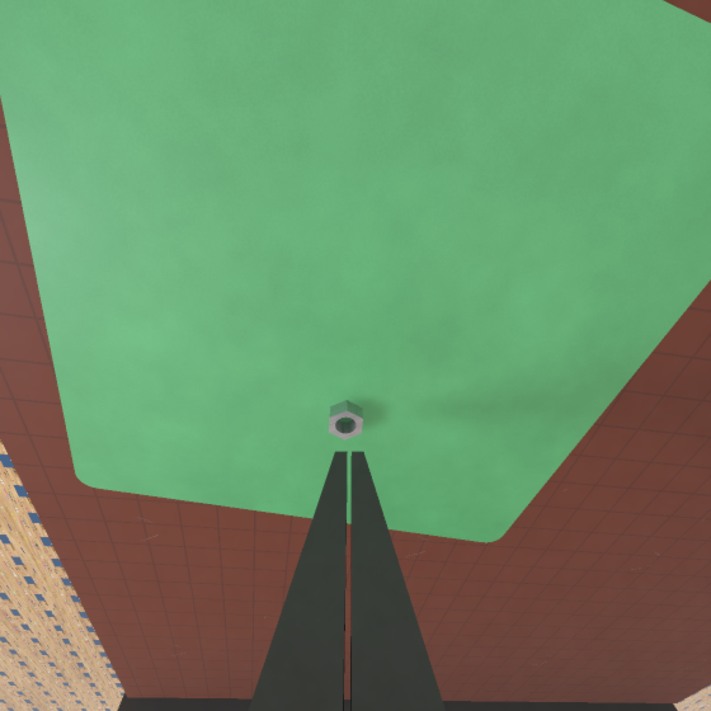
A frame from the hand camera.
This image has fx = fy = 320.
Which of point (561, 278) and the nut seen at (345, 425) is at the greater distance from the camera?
the nut seen at (345, 425)
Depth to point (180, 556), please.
0.266 metres
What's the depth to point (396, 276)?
0.157 metres
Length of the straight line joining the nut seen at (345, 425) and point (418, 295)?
0.089 metres
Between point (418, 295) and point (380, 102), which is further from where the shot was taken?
point (418, 295)
